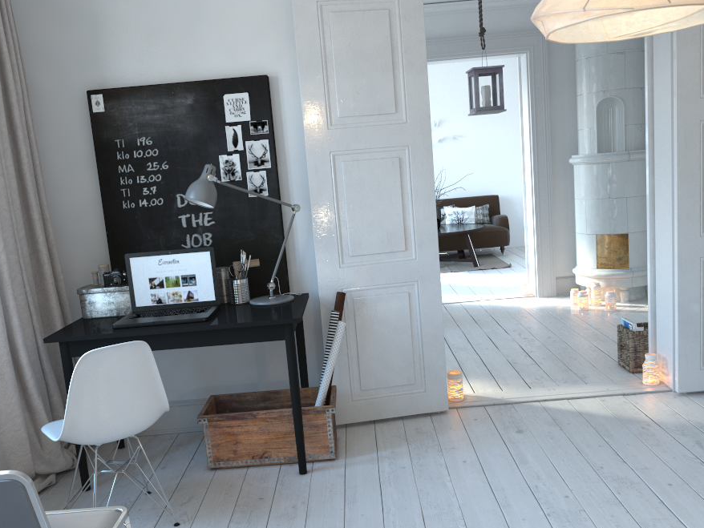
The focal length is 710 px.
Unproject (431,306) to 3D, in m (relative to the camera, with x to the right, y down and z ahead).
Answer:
(0.43, 0.23, 3.86)

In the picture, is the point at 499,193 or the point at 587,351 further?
the point at 499,193

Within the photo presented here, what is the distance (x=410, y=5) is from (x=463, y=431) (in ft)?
7.23

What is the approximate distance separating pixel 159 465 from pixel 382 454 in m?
1.13

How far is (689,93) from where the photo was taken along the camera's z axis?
12.2ft

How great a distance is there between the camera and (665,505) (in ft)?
9.05

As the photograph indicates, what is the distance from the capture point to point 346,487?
3.13 metres

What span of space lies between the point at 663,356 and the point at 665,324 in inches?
8.0

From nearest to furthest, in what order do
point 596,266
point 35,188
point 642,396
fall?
point 35,188 → point 642,396 → point 596,266

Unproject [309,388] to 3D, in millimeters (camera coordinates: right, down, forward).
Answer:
(-224, 650, 3695)

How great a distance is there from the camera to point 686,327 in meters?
3.88

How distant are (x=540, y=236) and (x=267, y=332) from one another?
14.1 feet

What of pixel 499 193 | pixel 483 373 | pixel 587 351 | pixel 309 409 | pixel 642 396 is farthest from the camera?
pixel 499 193

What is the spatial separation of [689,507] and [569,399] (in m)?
1.33

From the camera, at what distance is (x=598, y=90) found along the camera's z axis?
20.6ft

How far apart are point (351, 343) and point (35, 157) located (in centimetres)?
191

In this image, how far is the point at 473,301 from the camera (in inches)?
277

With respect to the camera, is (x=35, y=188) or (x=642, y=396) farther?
(x=642, y=396)

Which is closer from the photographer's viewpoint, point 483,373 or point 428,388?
point 428,388

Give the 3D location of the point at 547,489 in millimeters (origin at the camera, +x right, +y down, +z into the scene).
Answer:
(818, 948, 2952)

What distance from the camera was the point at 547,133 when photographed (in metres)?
6.76

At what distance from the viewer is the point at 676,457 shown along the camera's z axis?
3.16 m

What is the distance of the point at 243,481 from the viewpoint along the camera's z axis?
129 inches
